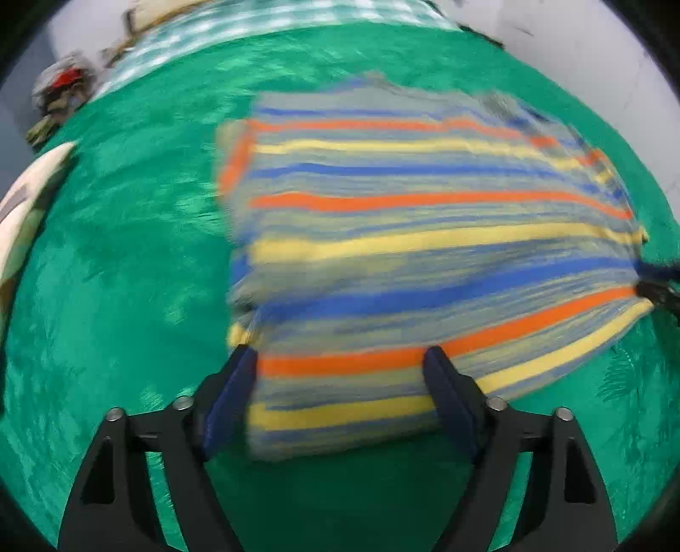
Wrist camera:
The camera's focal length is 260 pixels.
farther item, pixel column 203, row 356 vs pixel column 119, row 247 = pixel column 119, row 247
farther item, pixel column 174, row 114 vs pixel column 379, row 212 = pixel column 174, row 114
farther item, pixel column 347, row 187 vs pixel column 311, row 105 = pixel column 311, row 105
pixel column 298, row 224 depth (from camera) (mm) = 116
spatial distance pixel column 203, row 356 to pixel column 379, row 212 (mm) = 105
